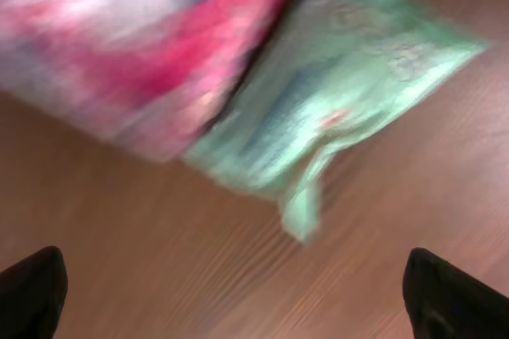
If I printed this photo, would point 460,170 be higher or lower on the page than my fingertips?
higher

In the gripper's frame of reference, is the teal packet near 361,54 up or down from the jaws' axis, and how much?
up by 0.04 metres

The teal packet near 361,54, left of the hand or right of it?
right

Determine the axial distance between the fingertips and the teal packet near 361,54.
~0.08 metres

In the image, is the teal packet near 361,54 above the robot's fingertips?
yes

